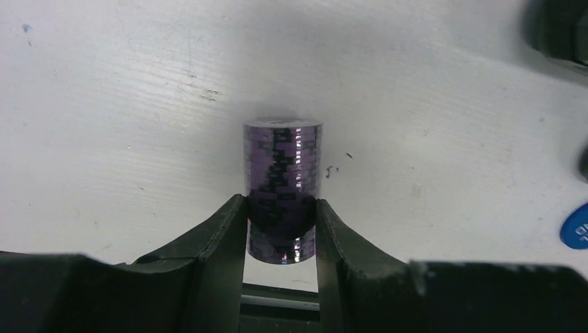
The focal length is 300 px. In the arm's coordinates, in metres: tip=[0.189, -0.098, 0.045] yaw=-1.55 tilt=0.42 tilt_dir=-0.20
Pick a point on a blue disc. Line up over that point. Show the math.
Blue disc: pixel (574, 228)
Going straight down, the gripper lands at: (282, 204)
Gap right in the image ≈ 0.223 m
Gap up in the image ≈ -0.059 m
Image right, in the arm's axes = (cos(yaw), sin(yaw)) = (cos(-1.55), sin(-1.55)) = (0.021, -1.000)
Image up, in the arm's axes = (-sin(yaw), cos(yaw)) = (1.000, 0.021)
Move = gap right · image right + gap up · image up = 0.223 · (0.021, -1.000) + (-0.059) · (1.000, 0.021) = (-0.054, -0.224) m
New position = tip + move = (0.189, -0.098) + (-0.054, -0.224) = (0.135, -0.322) m
Length of the move = √((-0.054)² + (-0.224)²) = 0.230 m
Already lined up (within 0.02 m)? 0.230 ≥ 0.02, so no
